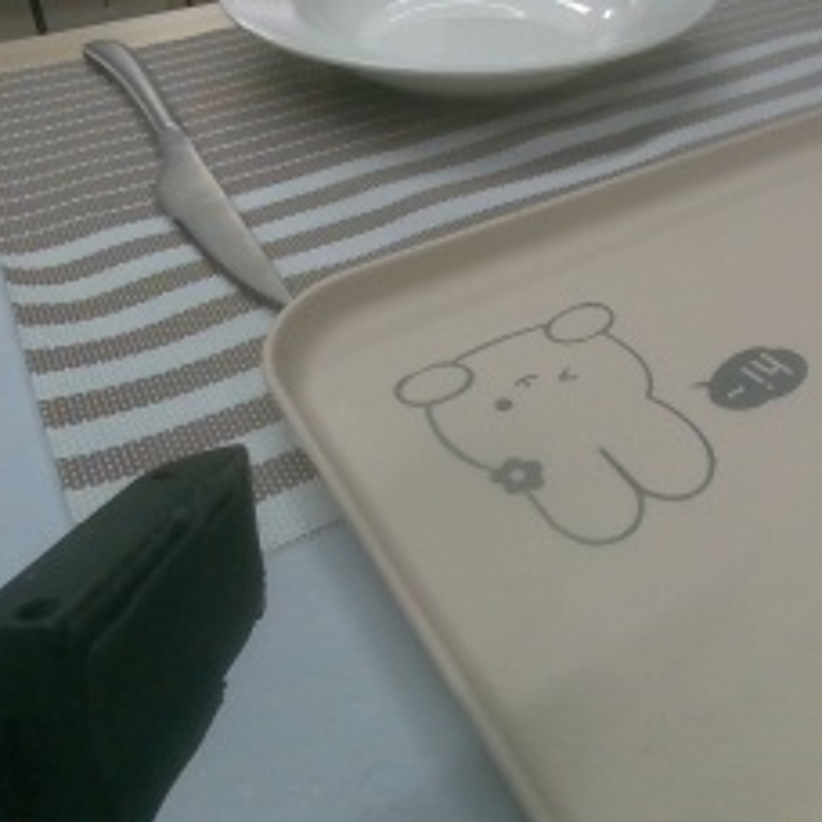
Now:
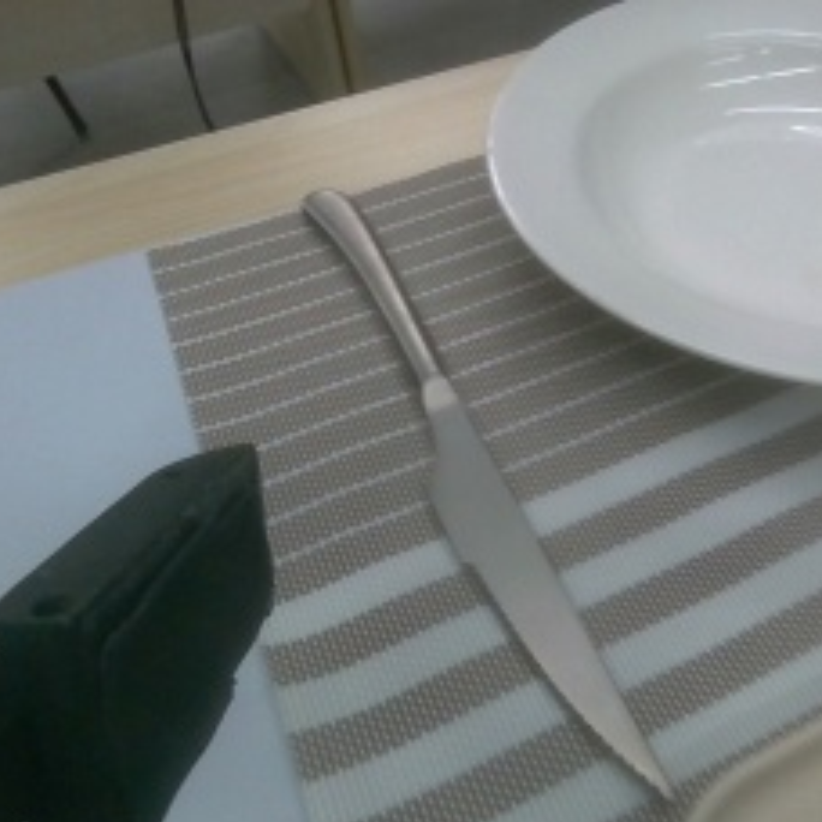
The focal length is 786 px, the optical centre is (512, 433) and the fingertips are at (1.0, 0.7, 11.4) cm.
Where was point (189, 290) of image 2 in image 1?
out of view
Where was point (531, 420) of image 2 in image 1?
[252, 154]
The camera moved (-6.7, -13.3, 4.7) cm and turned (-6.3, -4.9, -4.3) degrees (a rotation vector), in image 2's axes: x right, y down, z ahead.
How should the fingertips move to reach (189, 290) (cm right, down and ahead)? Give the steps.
Match in image 1: out of view, so can't triangulate
Depth ≈ 26.2 cm
Right of the camera = (x − centre x) × depth / focal length = (189 − 512) × 26.2 / 786 = -10.8 cm
Down from the camera = (y − centre y) × depth / focal length = (290 − 433) × 26.2 / 786 = -4.8 cm
Offset = (right, down, depth) − fingertips = (-10.8, -4.8, 26.2) − (1.0, 0.7, 11.4) = (-11.8, -5.5, 14.8) cm
Is that point where the fingertips would close? no
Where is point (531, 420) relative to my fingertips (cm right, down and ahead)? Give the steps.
Match in image 1: (252, 154)
Lens distortion: small
Without the rotation = (252, 154) rotated by (6.3, 4.9, 4.3) degrees = (339, 43)
Disparity in y = 43 − 420 = -377 px
Pixels from centre = 43 − 433 = -390 px
Depth = (focal length × move down − pixels from centre × move ahead) / disparity = (786 × (-13.3) − (-390) × 4.7) / (-377) = (-10453.8 − (-1833)) / (-377) = -8620.8 / (-377) = 22.9 cm
Right of the camera = (x − centre x) × depth / focal length = (531 − 512) × 22.9 / 786 = 0.6 cm
Down from the camera = (y − centre y) × depth / focal length = (420 − 433) × 22.9 / 786 = -0.4 cm
Offset = (right, down, depth) − fingertips = (0.6, -0.4, 22.9) − (1.0, 0.7, 11.4) = (-0.4, -1.1, 11.5) cm
Is that point where the fingertips would close? no
